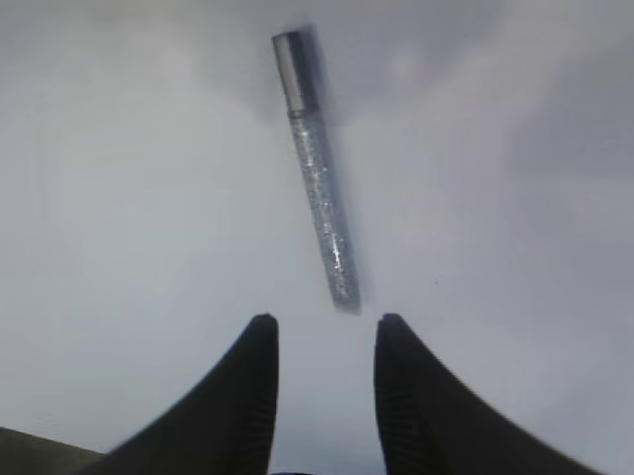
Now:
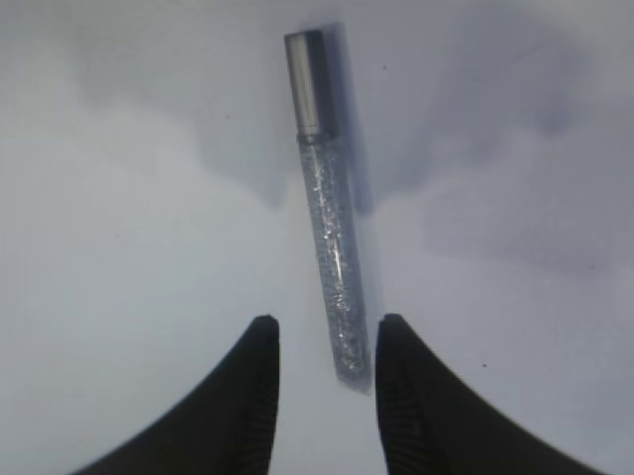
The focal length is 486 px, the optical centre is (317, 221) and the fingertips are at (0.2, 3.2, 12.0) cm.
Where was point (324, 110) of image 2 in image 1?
[307, 95]
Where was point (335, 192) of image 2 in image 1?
[319, 152]
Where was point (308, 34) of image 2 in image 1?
[290, 36]
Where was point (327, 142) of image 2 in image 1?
[310, 115]
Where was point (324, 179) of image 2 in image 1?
[310, 144]
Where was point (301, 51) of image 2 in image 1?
[285, 49]
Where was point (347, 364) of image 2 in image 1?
[340, 291]
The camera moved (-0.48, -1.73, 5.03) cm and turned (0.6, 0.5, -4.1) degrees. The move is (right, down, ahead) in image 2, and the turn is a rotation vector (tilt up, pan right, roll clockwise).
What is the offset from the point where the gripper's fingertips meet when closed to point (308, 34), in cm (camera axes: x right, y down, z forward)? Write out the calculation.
In image 1: (290, 36)
Lens distortion: small
Corrected for the turn = (290, 36) rotated by (-0.6, -0.5, 4.1) degrees = (299, 40)
Shift in x = 299 - 308 = -9 px, too small to triangulate
Depth ≈ 14.8 cm
Right of the camera = (x - centre x) · depth / focal length = (308 - 317) · 14.8 / 486 = -0.3 cm
Down from the camera = (y - centre y) · depth / focal length = (34 - 221) · 14.8 / 486 = -5.7 cm
From the fingertips = (right, down, depth) - fingertips = (-0.3, -5.7, 14.8) - (0.2, 3.2, 12.0) = (-0.5, -8.9, 2.8) cm
Would closing now pinch that exact spot? no
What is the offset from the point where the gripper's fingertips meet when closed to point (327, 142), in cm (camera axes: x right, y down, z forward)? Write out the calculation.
In image 1: (310, 115)
Lens distortion: small
Corrected for the turn = (310, 115) rotated by (-0.6, -0.5, 4.1) degrees = (313, 120)
Shift in y = 120 - 142 = -22 px
Pixels from centre = 120 - 221 = -101 px
Depth = (focal length · move down - pixels from centre · move ahead) / shift = (486 · (-1.73) - (-101) · 5.03) / (-22) = (-840.78 - (-508.03)) / (-22) = -332.75 / (-22) = 15.1 cm
Right of the camera = (x - centre x) · depth / focal length = (327 - 317) · 15.1 / 486 = 0.3 cm
Down from the camera = (y - centre y) · depth / focal length = (142 - 221) · 15.1 / 486 = -2.5 cm
From the fingertips = (right, down, depth) - fingertips = (0.3, -2.5, 15.1) - (0.2, 3.2, 12.0) = (0.1, -5.7, 3.1) cm
Would closing now pinch that exact spot? no
